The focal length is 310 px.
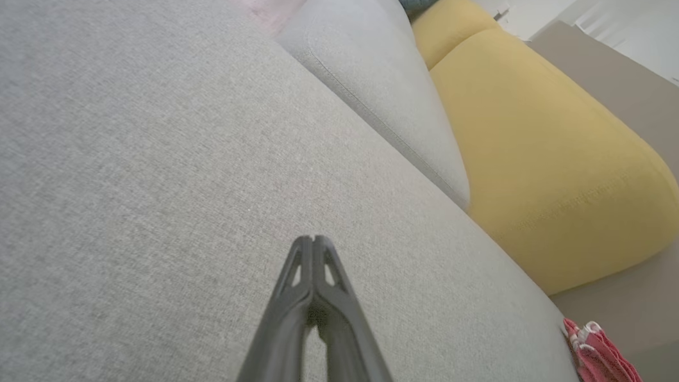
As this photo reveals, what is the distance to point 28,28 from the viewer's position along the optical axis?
0.523ft

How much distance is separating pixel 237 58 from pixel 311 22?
18.06 inches

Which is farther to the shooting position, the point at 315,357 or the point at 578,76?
the point at 578,76

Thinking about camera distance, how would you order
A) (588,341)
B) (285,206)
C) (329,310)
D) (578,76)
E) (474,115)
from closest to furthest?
1. (329,310)
2. (285,206)
3. (588,341)
4. (474,115)
5. (578,76)

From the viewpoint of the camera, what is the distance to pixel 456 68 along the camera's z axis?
4.606 ft

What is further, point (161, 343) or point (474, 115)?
point (474, 115)

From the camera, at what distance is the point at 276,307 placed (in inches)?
2.83

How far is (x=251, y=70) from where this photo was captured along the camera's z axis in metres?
0.293

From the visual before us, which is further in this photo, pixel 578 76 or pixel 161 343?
pixel 578 76

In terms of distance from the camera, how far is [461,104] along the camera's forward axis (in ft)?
3.926

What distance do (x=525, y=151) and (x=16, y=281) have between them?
938 millimetres

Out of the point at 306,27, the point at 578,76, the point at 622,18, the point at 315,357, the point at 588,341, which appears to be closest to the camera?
the point at 315,357

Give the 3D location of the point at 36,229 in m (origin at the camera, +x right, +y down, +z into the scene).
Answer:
(-0.123, 0.015, 0.113)

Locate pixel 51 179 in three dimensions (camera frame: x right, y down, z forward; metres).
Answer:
(-0.127, -0.006, 0.126)

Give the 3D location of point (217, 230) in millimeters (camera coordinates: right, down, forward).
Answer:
(-68, 22, 168)

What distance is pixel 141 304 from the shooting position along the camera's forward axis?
4.92 inches

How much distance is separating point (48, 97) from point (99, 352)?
128 mm

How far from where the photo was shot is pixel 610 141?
2.288 feet

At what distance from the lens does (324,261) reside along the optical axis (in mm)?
90

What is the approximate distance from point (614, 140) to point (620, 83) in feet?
2.051

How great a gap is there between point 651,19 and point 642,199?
1516mm

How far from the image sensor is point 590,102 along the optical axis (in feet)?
2.763

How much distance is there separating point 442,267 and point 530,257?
561 millimetres
